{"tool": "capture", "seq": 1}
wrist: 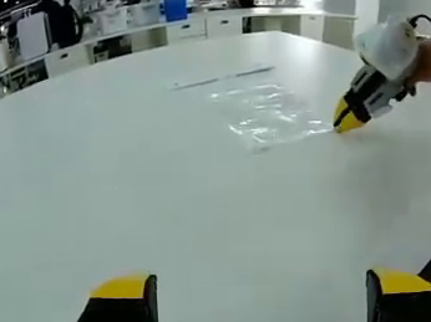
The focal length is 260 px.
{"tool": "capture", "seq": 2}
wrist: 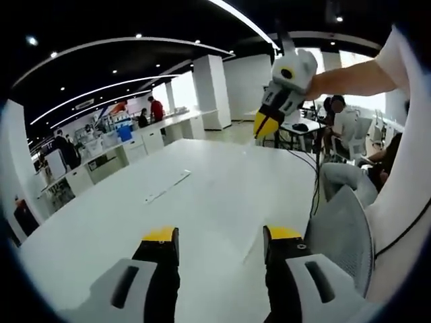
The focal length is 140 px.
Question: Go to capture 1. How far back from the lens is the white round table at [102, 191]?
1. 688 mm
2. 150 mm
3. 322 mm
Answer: 3

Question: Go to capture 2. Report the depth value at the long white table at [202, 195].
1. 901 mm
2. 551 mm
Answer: 2

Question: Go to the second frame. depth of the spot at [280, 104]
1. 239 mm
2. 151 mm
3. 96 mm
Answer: 1

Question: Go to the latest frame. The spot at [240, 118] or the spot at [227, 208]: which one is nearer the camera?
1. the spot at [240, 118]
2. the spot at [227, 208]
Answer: 2

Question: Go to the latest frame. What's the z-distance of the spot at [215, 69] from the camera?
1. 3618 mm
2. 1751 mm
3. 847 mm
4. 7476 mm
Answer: 1

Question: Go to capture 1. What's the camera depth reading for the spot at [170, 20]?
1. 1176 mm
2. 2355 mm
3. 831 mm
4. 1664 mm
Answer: 2

